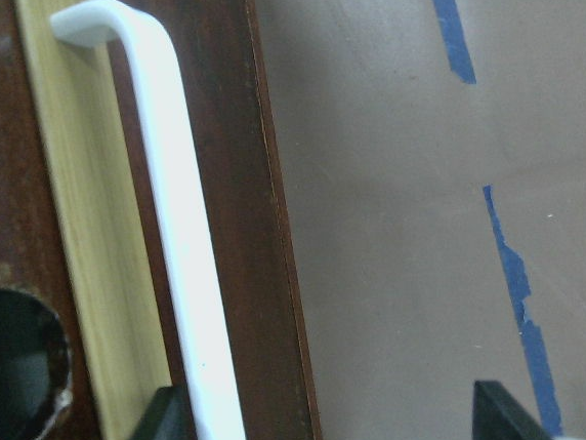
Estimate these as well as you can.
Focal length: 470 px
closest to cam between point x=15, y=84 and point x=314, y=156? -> Point x=15, y=84
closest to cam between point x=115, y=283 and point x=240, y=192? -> Point x=115, y=283
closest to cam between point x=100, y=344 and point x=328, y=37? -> Point x=100, y=344
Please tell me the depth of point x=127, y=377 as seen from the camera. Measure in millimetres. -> Approx. 138mm
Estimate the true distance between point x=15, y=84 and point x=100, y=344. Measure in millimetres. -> Approx. 72mm
